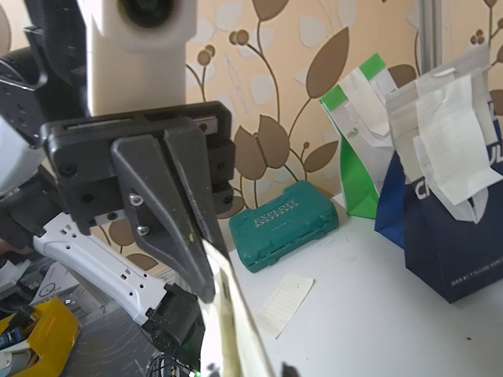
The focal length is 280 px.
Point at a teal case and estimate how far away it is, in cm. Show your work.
Pixel: (269, 230)
Endpoints: (237, 249), (328, 199)
Span in pixels = √((328 - 237)² + (249 - 199)²) = 104 px
Actual span ≈ 23.7 cm
Distance from the camera = focal length · actual span / span in pixels = 280 · 23.7 / 104 = 63.8 cm
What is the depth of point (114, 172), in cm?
14.8
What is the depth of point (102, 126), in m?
0.146
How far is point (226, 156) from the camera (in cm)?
19.6
